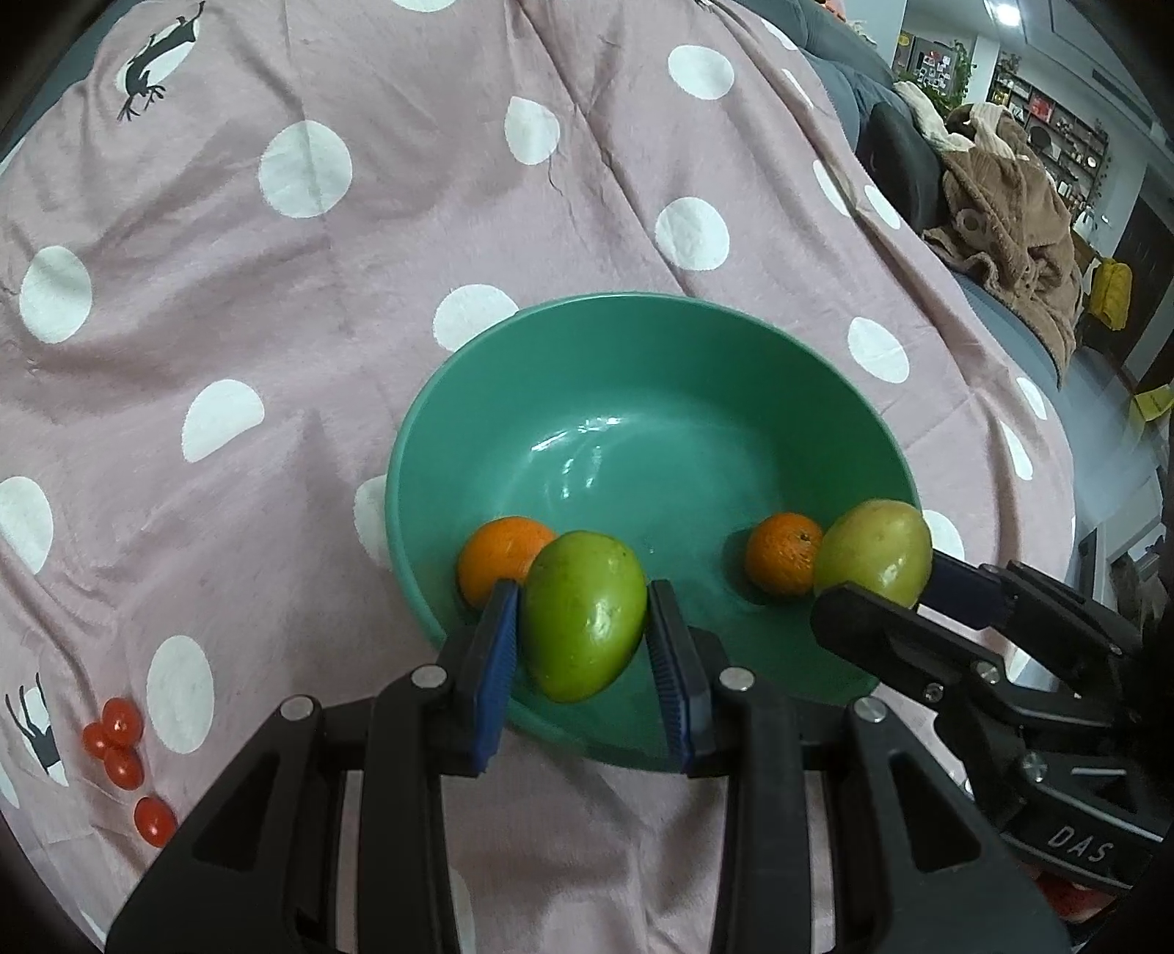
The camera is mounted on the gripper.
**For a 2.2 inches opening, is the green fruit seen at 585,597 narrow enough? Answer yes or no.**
yes

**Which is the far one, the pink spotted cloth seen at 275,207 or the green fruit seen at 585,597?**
the pink spotted cloth

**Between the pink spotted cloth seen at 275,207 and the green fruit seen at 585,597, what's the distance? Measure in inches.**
12.0 inches

